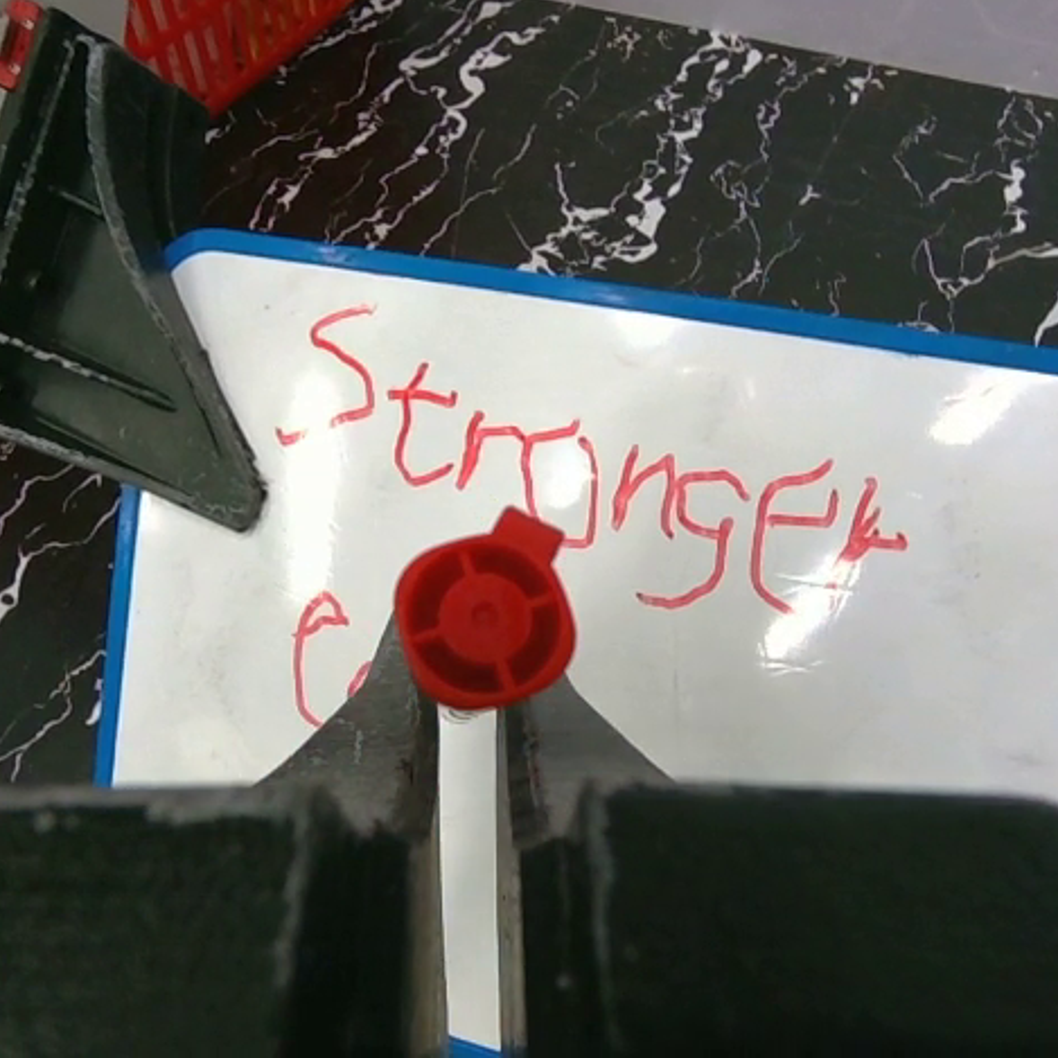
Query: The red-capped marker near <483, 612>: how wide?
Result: 0.015 metres.
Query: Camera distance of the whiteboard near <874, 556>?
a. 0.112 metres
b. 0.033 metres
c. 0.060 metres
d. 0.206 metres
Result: d.
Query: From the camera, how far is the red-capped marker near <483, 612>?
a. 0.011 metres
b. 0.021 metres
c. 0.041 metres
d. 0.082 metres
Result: d.
